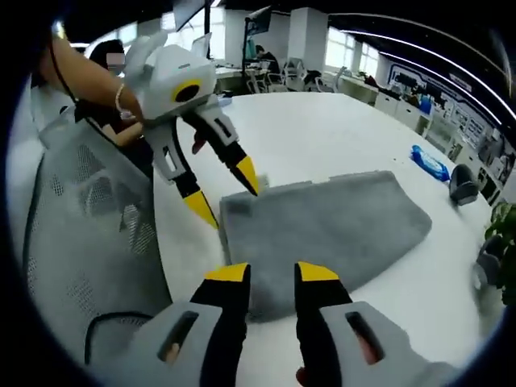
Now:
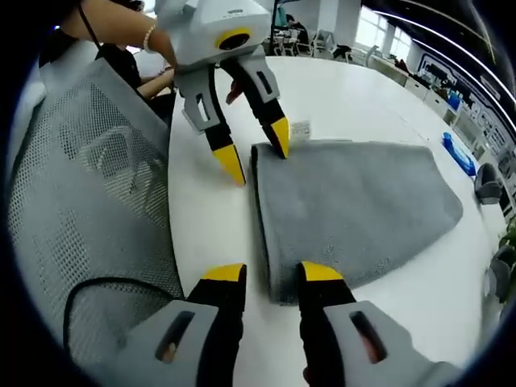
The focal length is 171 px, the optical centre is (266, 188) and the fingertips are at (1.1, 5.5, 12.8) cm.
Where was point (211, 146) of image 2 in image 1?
[181, 194]
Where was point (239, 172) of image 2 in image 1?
[210, 216]
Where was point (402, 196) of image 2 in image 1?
[365, 222]
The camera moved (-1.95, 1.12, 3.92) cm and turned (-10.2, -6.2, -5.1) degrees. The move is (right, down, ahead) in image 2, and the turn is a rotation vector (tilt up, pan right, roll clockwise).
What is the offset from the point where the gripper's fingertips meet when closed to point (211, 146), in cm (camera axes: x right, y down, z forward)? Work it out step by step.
Same point in image 1: (181, 194)
Lens distortion: too large to triangulate
Estimated depth ≈ 15.5 cm
Right of the camera ≈ -5.3 cm
Down from the camera ≈ -4.1 cm
Offset = (right, down, depth) - fingertips = (-5.3, -4.1, 15.5) - (1.1, 5.5, 12.8) = (-6.4, -9.6, 2.7) cm
Would closing now pinch that exact spot? no
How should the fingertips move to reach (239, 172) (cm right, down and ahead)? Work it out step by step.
Same point in image 1: (210, 216)
Lens distortion: too large to triangulate
Estimated depth ≈ 17.6 cm
Right of the camera = (x - centre x) * depth / focal length = (239 - 266) * 17.6 / 171 = -2.8 cm
Down from the camera = (y - centre y) * depth / focal length = (172 - 188) * 17.6 / 171 = -1.6 cm
Offset = (right, down, depth) - fingertips = (-2.8, -1.6, 17.6) - (1.1, 5.5, 12.8) = (-3.9, -7.1, 4.8) cm
Would closing now pinch that exact spot? no
